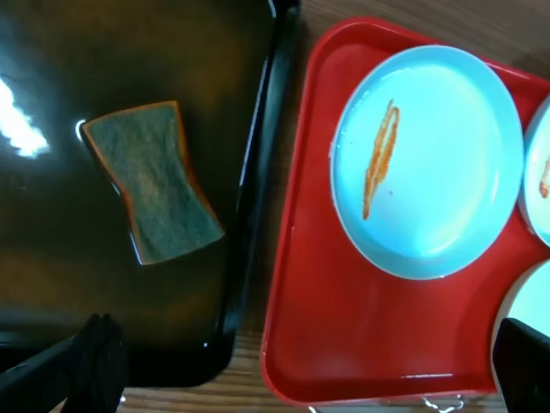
> What side-to-side motion aligns the claw with the sponge at (134,137)? A rough figure will do. Use a full sentence.
In the left-right direction, the sponge at (134,137) is displaced from the claw by 4 inches to the left.
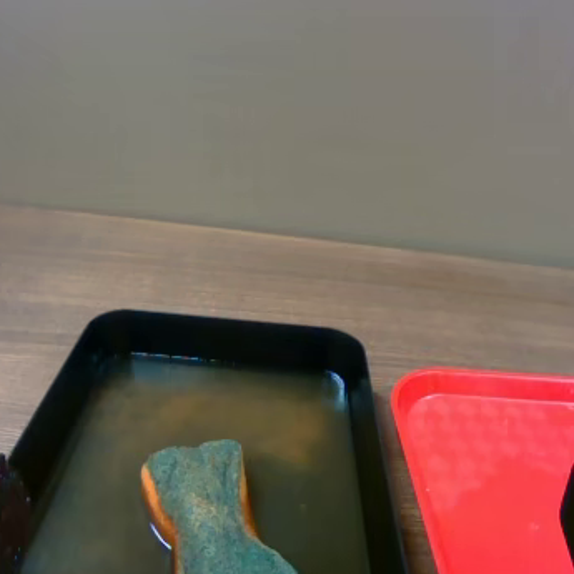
> What side-to-side motion aligns the claw with the sponge at (192,476)? A rough figure will do. Use a full sentence.
In the left-right direction, the sponge at (192,476) is displaced from the claw by 2 inches to the left.
